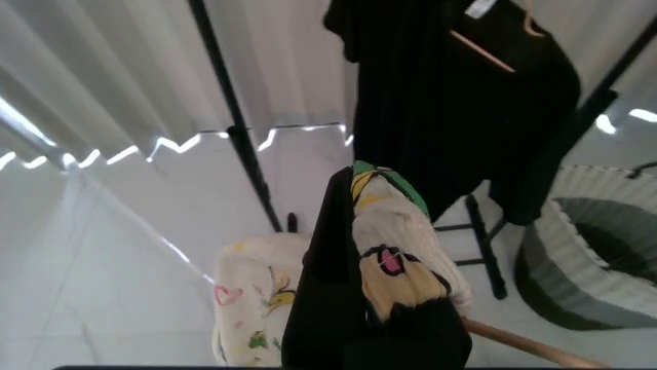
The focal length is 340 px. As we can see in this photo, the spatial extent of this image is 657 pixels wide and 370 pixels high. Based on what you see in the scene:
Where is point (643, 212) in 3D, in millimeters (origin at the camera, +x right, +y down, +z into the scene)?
(905, 72, 938)

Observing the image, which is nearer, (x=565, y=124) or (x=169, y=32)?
(x=565, y=124)

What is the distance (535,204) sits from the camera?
53.9cm

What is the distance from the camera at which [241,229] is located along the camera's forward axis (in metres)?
1.332

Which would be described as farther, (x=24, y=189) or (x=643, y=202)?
(x=24, y=189)

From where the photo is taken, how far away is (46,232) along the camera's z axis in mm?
1354

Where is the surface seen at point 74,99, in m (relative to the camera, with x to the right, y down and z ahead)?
(-0.961, -0.337, 1.271)

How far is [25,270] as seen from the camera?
50.15 inches

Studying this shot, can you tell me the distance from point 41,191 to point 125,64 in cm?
74.5

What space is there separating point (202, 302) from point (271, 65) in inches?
35.74

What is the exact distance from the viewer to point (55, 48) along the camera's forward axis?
3.606 feet

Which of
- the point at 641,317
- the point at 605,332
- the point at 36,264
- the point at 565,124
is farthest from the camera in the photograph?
the point at 36,264

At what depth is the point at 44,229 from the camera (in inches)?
53.63

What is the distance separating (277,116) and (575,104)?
4.078 ft

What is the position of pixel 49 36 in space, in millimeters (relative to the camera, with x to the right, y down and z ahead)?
(-886, -485, 1068)

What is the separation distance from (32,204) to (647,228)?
225.1 cm

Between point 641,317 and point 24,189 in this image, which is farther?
point 24,189

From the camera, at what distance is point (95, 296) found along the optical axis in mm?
1211

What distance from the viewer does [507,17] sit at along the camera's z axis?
40.5 centimetres

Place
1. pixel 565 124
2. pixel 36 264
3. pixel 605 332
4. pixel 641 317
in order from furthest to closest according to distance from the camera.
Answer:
pixel 36 264 → pixel 605 332 → pixel 641 317 → pixel 565 124

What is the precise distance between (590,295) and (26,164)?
2200mm

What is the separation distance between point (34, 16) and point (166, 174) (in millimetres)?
684

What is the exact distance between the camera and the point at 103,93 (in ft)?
4.196
